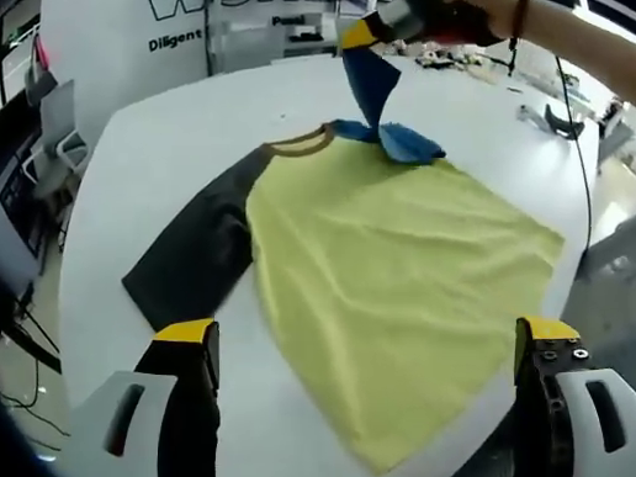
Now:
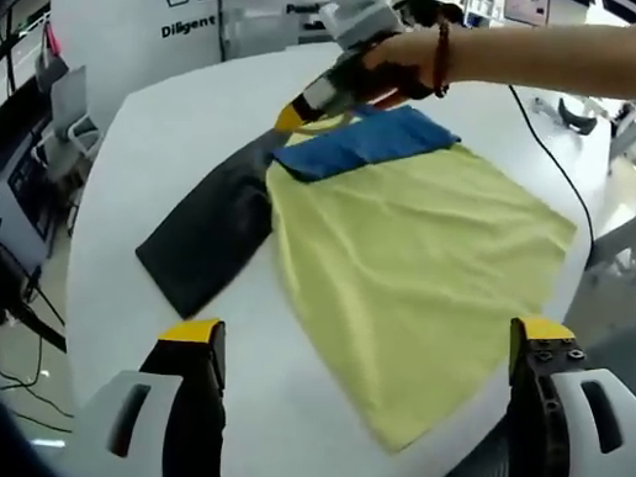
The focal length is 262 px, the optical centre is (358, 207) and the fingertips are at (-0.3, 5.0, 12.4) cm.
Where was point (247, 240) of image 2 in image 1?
[227, 271]
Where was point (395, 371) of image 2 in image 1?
[376, 399]
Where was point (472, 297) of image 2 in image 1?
[456, 321]
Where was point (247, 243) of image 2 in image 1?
[227, 274]
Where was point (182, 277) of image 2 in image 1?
[167, 306]
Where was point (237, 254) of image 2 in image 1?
[218, 285]
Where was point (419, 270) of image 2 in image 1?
[401, 296]
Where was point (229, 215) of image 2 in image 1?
[211, 243]
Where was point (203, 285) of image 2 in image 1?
[188, 315]
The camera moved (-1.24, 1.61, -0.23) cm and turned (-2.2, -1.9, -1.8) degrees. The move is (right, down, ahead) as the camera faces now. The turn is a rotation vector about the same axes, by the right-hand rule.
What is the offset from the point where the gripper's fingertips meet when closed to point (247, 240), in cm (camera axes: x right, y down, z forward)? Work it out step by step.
Match in image 1: (227, 271)
Lens distortion: too large to triangulate
Depth ≈ 22.7 cm
Right of the camera ≈ -10.4 cm
Down from the camera ≈ 3.1 cm
From the fingertips = (right, down, depth) − fingertips = (-10.4, 3.1, 22.7) − (-0.3, 5.0, 12.4) = (-10.1, -1.9, 10.3) cm
Between the fingers? no
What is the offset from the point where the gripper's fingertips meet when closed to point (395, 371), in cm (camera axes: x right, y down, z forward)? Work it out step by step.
Match in image 1: (376, 399)
Lens distortion: too large to triangulate
Depth ≈ 16.7 cm
Right of the camera ≈ 2.7 cm
Down from the camera ≈ 12.3 cm
From the fingertips = (right, down, depth) − fingertips = (2.7, 12.3, 16.7) − (-0.3, 5.0, 12.4) = (3.0, 7.3, 4.3) cm
Between the fingers? no
